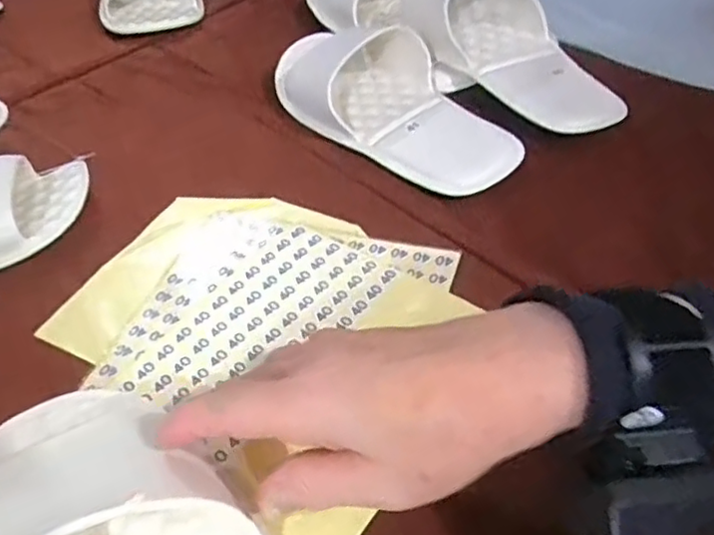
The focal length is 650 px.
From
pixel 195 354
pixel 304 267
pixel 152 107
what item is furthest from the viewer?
pixel 152 107

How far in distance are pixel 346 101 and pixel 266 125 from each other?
6.6cm

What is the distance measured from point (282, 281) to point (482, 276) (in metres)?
0.117

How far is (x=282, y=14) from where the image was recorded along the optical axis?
0.680 m

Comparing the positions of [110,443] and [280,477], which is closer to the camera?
[280,477]

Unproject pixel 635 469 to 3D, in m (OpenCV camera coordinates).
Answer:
(0.098, 0.071, 0.228)

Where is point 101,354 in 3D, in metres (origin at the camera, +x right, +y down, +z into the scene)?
(-0.143, 0.049, 0.364)

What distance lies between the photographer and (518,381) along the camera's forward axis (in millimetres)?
216

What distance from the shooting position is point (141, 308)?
1.265ft

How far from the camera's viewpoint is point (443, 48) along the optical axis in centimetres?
53.5

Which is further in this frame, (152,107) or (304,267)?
(152,107)

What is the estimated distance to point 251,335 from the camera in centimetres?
35.8

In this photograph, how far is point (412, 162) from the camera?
1.490 feet

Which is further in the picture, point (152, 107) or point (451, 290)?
point (152, 107)

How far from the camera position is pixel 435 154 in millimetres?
455

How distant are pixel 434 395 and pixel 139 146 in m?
0.373

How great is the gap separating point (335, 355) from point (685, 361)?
0.393 feet

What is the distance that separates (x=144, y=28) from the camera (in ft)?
2.180

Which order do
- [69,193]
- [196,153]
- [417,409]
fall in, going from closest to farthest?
[417,409], [69,193], [196,153]

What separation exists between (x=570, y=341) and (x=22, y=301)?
1.104 feet

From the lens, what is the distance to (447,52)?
0.531 metres

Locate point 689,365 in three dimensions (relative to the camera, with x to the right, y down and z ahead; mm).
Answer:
(111, 33, 218)

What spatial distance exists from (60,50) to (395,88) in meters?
0.371
